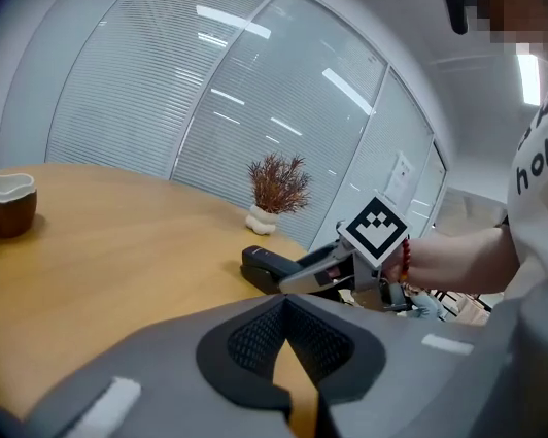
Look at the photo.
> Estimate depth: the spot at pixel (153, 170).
0.733 m
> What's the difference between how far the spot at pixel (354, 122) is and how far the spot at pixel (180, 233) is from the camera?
0.603 m
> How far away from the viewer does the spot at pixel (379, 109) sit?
0.933 m
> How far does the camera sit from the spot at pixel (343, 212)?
1.150 m
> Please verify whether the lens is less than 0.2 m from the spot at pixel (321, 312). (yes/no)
Yes
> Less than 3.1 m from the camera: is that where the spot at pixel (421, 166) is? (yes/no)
Yes
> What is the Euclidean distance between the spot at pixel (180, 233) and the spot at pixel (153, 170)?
0.686 m
